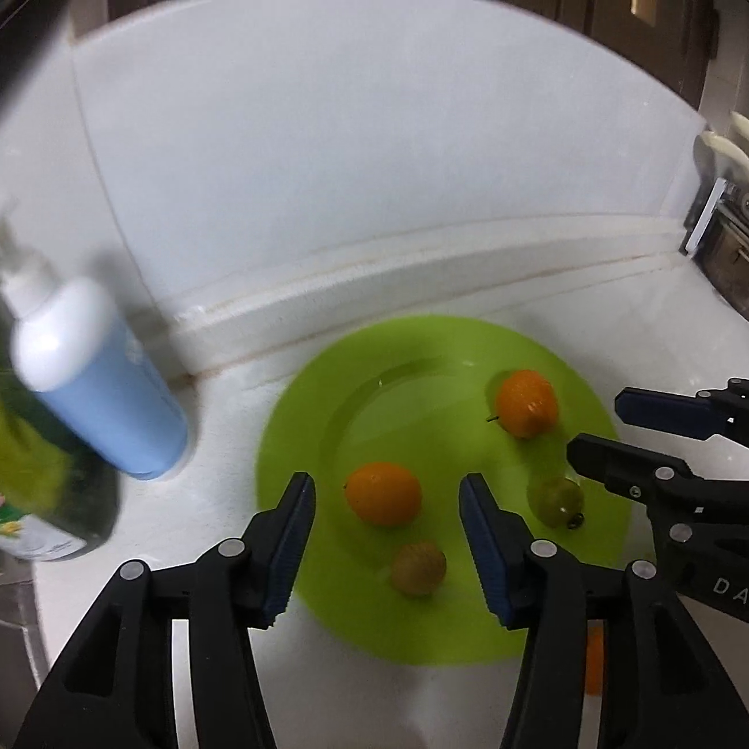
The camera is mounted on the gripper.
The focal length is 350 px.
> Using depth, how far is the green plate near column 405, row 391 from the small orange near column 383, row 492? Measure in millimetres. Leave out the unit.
83
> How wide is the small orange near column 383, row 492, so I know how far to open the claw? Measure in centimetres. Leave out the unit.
3.7
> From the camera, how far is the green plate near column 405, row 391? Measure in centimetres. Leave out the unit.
22.9
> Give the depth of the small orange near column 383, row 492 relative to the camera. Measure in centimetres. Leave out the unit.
16.2
